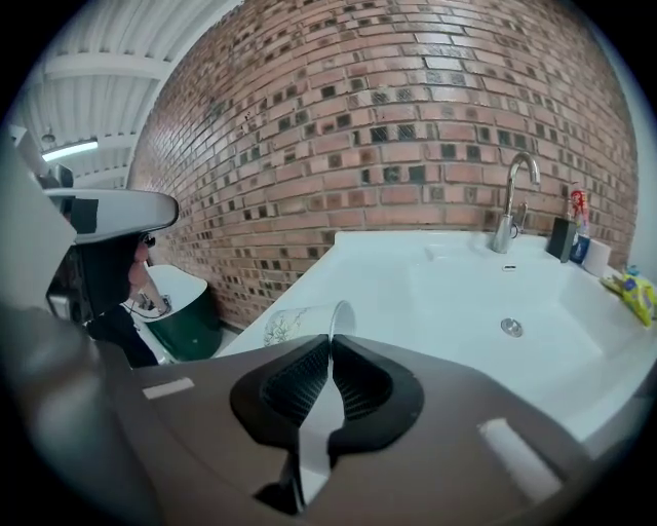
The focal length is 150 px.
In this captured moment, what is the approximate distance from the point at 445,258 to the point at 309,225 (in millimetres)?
440

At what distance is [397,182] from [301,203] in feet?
1.07

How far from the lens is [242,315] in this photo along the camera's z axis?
3.304 ft

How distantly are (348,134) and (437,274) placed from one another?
45.8 cm

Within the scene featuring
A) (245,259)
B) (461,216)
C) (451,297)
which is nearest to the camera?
(451,297)

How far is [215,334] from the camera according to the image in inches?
39.59

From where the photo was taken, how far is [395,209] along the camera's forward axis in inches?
16.99

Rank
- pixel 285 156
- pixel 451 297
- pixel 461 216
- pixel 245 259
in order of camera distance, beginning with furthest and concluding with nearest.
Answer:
pixel 245 259 → pixel 285 156 → pixel 461 216 → pixel 451 297

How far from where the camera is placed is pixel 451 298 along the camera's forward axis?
0.24 metres

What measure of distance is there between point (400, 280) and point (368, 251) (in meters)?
0.14

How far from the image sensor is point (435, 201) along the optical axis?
382mm

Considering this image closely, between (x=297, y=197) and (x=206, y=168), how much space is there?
60.0 cm

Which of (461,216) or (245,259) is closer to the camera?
(461,216)

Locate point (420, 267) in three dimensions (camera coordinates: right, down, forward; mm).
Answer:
(215, 18, 339)

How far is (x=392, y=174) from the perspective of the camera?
1.295ft

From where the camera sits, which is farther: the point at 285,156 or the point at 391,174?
the point at 285,156

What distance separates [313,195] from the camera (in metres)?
0.50

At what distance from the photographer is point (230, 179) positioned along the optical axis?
590mm

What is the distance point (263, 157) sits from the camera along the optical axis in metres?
0.50

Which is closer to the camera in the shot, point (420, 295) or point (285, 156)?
point (420, 295)

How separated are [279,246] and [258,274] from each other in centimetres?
24.3

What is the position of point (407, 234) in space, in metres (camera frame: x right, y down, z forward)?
(0.229, -0.076, 0.432)

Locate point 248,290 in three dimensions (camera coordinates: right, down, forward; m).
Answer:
(-0.480, 0.178, 0.842)
